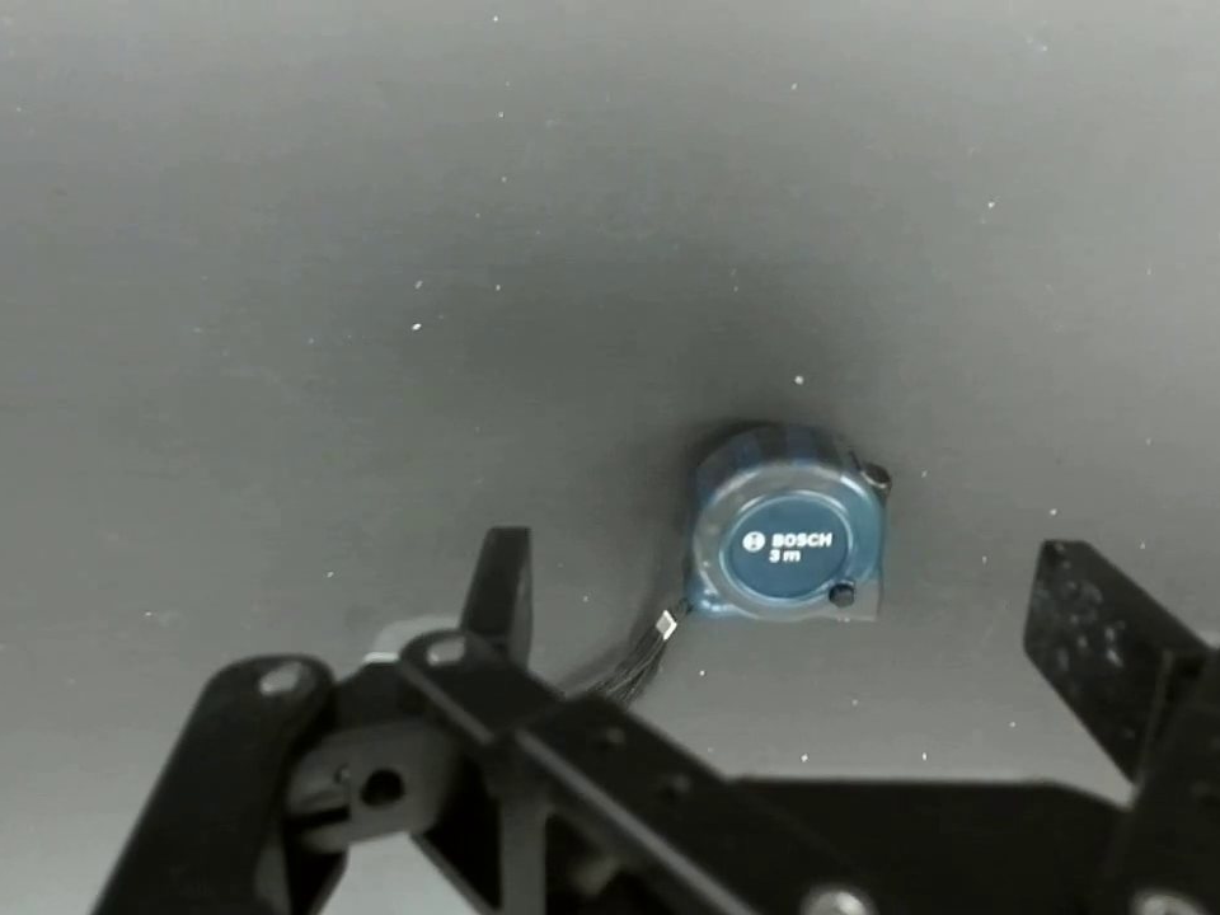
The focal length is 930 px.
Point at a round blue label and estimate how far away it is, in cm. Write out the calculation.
Position in the image: (789, 535)
Edges: (730, 547), (848, 547)
Size in pixels = 848 - 730 = 118 px
Actual size: about 3.6 cm
Distance from the camera = focal length * actual size / size in pixels = 930 * 3.6 / 118 = 28.4 cm
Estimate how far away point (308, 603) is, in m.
0.332
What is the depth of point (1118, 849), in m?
0.076
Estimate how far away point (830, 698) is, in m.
0.349
